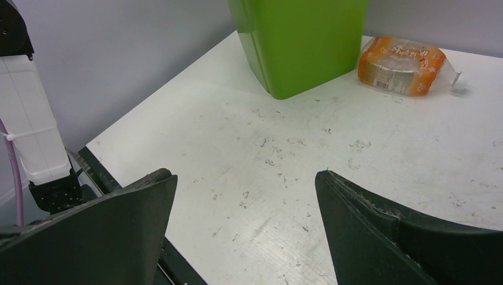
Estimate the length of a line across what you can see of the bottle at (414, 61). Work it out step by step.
Real size ~ 11.1 cm
Edge pixels: (408, 94), (419, 42)
Size in pixels = sqrt((419 - 408)**2 + (94 - 42)**2) = 53 px
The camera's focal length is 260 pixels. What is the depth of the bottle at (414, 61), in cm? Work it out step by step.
Distance = focal length * real size / size in pixels = 260 * 11.1 / 53 = 54.5 cm
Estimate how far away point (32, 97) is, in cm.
34.7
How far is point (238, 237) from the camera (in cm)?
42.0
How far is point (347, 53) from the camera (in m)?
0.577
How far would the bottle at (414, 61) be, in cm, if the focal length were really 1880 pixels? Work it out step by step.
Distance = focal length * real size / size in pixels = 1880 * 11.1 / 53 = 393.7 cm
